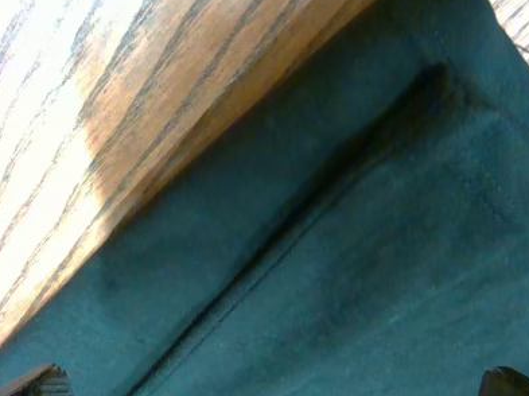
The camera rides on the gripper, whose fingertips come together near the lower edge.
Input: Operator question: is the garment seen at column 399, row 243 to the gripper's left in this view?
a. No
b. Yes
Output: a
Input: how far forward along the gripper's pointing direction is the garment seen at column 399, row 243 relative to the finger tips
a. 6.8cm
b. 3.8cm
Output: a
